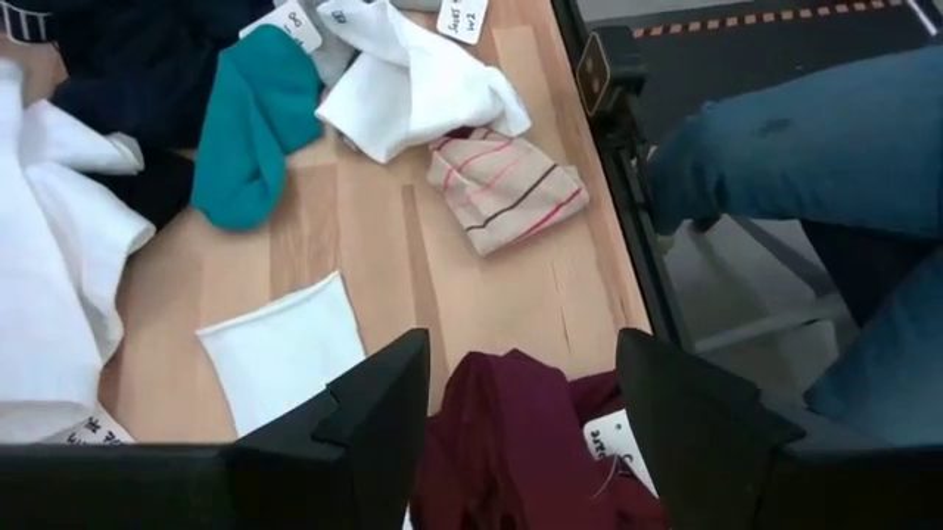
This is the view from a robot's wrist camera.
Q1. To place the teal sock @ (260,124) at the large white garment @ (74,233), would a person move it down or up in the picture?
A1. down

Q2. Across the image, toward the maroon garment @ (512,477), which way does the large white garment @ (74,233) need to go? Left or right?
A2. right

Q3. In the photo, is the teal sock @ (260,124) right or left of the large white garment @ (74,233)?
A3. right

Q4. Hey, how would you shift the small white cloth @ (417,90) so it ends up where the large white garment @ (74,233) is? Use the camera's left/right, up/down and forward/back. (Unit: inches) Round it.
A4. left by 7 inches; down by 4 inches; back by 1 inch

